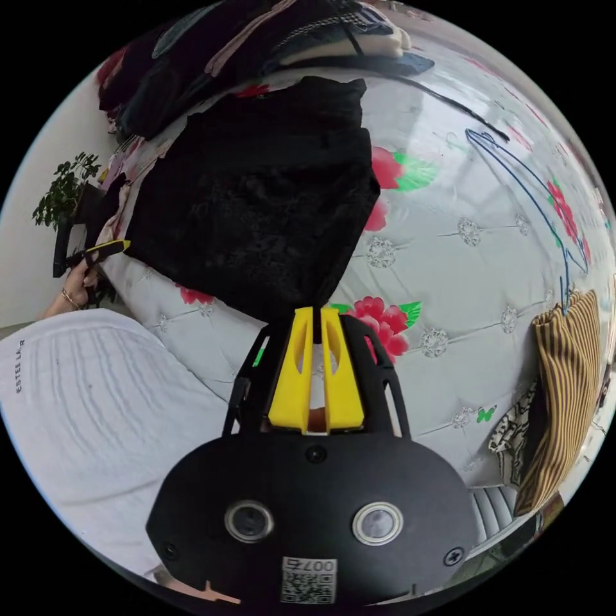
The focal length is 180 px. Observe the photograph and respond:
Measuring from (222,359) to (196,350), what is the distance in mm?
54

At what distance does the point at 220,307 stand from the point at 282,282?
103 mm

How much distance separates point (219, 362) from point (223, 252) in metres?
0.153

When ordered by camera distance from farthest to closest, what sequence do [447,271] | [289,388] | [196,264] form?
[196,264] > [447,271] > [289,388]

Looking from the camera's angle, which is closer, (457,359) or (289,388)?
(289,388)

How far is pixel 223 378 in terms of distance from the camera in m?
0.238

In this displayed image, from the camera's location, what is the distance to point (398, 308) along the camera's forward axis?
177 mm

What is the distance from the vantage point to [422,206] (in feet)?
0.526

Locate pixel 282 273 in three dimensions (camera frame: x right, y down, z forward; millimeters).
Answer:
(-28, -46, 195)

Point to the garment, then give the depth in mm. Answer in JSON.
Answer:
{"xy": [263, 192], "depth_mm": 198}

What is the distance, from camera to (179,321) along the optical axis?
10.01 inches

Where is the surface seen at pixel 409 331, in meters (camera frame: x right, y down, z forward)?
(0.109, 0.018, 0.176)

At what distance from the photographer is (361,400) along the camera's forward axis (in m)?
0.065

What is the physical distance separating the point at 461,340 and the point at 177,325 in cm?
40.6

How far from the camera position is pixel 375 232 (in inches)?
6.95

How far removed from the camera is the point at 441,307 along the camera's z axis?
0.165 meters

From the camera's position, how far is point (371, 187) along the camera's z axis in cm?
16.5

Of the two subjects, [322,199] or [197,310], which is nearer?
[322,199]
